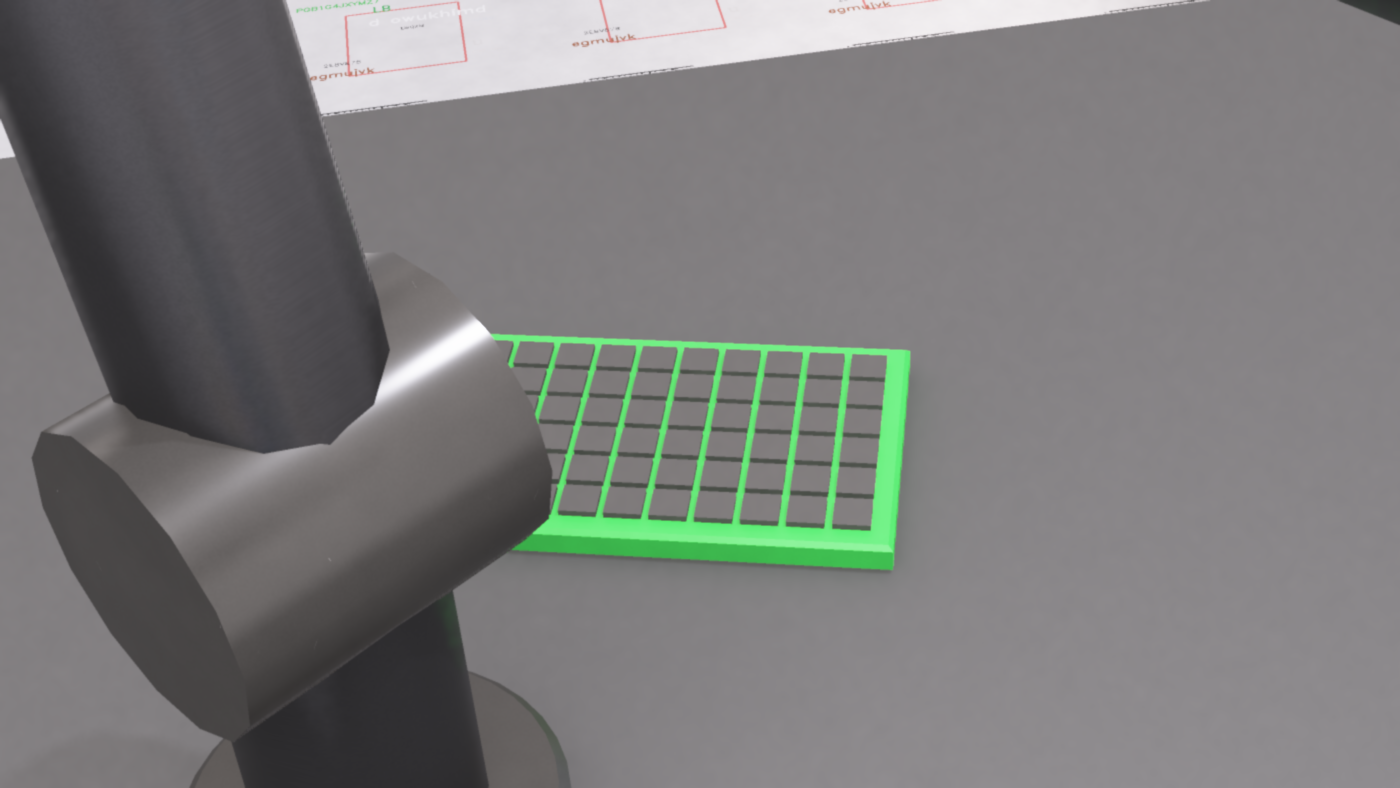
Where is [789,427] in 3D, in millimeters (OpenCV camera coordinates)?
(39, 14, 893)

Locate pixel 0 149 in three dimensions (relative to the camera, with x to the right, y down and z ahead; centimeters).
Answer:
(-86.2, -30.1, 255.9)

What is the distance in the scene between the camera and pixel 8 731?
0.806 m

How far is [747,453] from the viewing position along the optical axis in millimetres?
886

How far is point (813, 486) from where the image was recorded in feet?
2.834

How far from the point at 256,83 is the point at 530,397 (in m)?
0.393

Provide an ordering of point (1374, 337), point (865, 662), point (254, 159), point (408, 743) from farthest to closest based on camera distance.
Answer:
point (1374, 337)
point (865, 662)
point (408, 743)
point (254, 159)

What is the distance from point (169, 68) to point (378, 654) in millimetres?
198

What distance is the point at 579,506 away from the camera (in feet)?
2.828

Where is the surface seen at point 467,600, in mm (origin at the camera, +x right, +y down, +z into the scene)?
(-95, 84, 847)

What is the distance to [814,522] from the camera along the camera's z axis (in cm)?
84.7

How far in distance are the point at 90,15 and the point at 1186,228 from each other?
641 millimetres

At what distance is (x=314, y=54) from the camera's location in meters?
2.695

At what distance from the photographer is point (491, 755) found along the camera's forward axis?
0.738m

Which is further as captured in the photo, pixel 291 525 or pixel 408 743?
pixel 408 743

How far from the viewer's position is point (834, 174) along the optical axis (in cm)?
107.0

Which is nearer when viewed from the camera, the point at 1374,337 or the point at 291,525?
the point at 291,525

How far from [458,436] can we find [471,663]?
0.777 ft

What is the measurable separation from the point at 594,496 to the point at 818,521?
0.311ft

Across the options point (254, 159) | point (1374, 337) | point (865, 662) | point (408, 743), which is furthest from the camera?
point (1374, 337)

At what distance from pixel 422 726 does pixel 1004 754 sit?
23.2 cm

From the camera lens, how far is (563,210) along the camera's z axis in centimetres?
105.9
